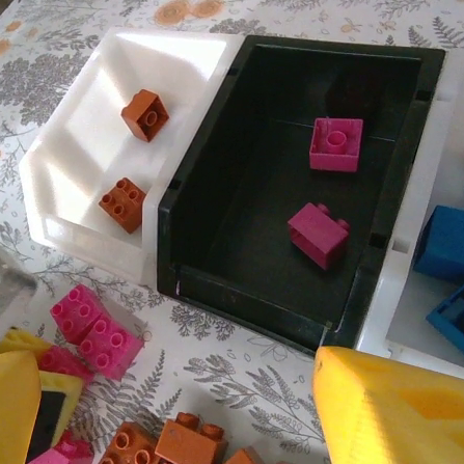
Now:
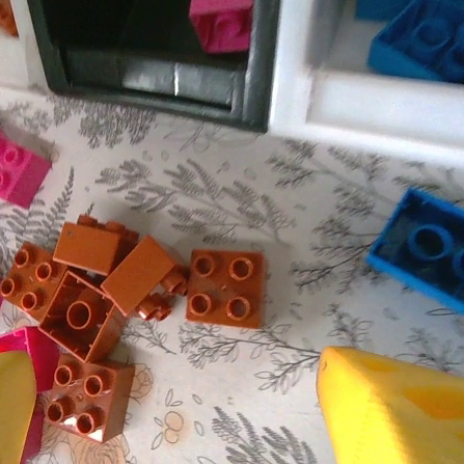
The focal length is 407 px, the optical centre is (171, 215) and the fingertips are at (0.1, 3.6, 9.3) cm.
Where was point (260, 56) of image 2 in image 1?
[349, 319]
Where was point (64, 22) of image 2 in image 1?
[181, 246]
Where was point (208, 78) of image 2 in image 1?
[300, 323]
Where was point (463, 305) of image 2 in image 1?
out of view
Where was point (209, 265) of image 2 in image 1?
out of view
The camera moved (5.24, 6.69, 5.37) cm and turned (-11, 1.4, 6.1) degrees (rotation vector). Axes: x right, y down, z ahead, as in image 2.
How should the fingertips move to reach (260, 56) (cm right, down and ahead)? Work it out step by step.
Match in image 1: (349, 319)
Lens distortion: small
Without the rotation = (349, 319) rotated by (11, -1.4, -6.1) degrees = (339, 220)
Shift in y = 220 - 56 = 164 px
Pixels from centre = 220 - 215 = 5 px
Depth = (focal length × move down - pixels from centre × move ahead) / shift = (407 × 6.69 - 5 × 5.37) / 164 = (2722.83 - 26.85) / 164 = 2695.98 / 164 = 16.4 cm
Right of the camera = (x - centre x) × depth / focal length = (260 - 171) × 16.4 / 407 = 3.6 cm
Down from the camera = (y - centre y) × depth / focal length = (56 - 215) × 16.4 / 407 = -6.4 cm
Offset = (right, down, depth) - fingertips = (3.6, -6.4, 16.4) - (0.1, 3.6, 9.3) = (3.5, -10.0, 7.1) cm
Would closing now pinch that exact spot? no
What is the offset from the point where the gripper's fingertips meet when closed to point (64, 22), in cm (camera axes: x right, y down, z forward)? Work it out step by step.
Match in image 1: (181, 246)
Lens distortion: small
Without the rotation = (181, 246) rotated by (11, -1.4, -6.1) degrees = (170, 167)
Shift in y = 167 - 22 = 145 px
Pixels from centre = 167 - 215 = -48 px
Depth = (focal length × move down - pixels from centre × move ahead) / shift = (407 × 6.69 - (-48) × 5.37) / 145 = (2722.83 - (-257.76)) / 145 = 2980.59 / 145 = 20.6 cm
Right of the camera = (x - centre x) × depth / focal length = (64 - 171) × 20.6 / 407 = -5.4 cm
Down from the camera = (y - centre y) × depth / focal length = (22 - 215) × 20.6 / 407 = -9.8 cm
Offset = (right, down, depth) - fingertips = (-5.4, -9.8, 20.6) - (0.1, 3.6, 9.3) = (-5.5, -13.4, 11.3) cm
Would closing now pinch that exact spot? no
